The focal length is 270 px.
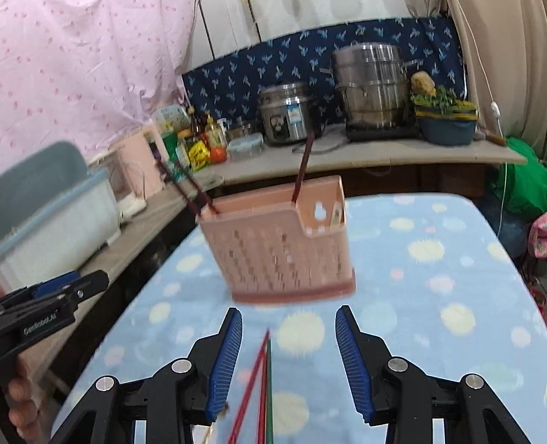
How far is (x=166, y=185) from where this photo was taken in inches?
36.97

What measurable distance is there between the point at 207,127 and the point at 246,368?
1185 millimetres

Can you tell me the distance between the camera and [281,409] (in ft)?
0.734

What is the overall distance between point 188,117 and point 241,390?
1460mm

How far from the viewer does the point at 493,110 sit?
66.8cm

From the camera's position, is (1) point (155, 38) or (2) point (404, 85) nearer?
(2) point (404, 85)

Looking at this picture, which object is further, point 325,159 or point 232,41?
point 232,41

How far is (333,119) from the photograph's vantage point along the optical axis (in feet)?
4.196

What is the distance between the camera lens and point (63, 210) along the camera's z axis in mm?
446

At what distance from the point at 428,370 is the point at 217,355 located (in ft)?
0.800

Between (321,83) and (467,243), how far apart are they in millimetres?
1086

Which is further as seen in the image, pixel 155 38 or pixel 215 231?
pixel 155 38

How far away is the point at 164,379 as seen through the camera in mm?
64

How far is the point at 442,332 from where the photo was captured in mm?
241

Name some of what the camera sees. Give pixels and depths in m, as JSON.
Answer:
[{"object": "red chopstick", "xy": [240, 416], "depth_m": 0.224}]

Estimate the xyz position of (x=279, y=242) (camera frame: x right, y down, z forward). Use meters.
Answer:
(0.007, 0.024, 0.316)

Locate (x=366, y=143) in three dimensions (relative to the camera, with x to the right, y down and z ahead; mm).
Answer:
(334, -293, 904)

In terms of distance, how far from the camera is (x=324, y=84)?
116.9cm
